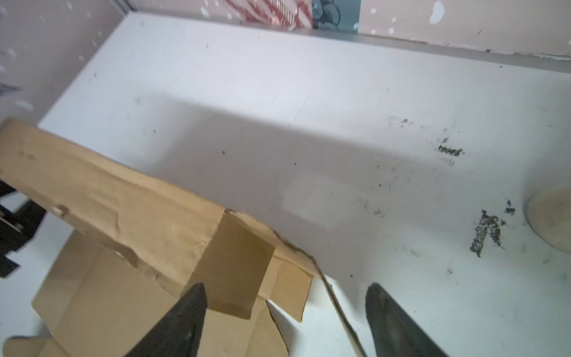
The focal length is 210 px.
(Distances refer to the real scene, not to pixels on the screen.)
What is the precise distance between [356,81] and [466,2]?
165 mm

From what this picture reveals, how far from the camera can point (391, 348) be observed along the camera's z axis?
77 millimetres

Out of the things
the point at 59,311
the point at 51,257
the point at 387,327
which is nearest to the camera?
the point at 387,327

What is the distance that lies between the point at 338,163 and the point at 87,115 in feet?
1.736

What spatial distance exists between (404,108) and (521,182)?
0.479 feet

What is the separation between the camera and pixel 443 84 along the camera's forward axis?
0.290m

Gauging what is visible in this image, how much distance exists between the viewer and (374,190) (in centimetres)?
26.7

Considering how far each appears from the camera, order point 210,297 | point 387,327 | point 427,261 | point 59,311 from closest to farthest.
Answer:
point 387,327
point 210,297
point 427,261
point 59,311

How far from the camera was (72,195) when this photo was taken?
0.157m

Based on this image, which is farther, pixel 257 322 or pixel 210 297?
pixel 257 322

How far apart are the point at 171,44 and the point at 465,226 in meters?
0.603

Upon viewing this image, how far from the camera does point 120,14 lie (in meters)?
0.591

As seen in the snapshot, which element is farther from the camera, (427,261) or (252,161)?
(252,161)

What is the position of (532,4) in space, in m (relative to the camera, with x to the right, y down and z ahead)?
(0.306, -0.201, 0.256)

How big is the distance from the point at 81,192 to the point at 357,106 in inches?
12.43

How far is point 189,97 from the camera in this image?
39.8 cm

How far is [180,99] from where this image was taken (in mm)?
401

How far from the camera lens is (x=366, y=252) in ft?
0.811

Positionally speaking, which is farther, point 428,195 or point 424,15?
point 424,15

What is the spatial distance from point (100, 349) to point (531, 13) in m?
0.675

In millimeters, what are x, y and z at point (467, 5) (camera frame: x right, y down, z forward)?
(249, -222, 284)

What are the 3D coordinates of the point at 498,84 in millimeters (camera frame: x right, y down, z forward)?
(276, -114, 273)

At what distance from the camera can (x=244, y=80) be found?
0.380m
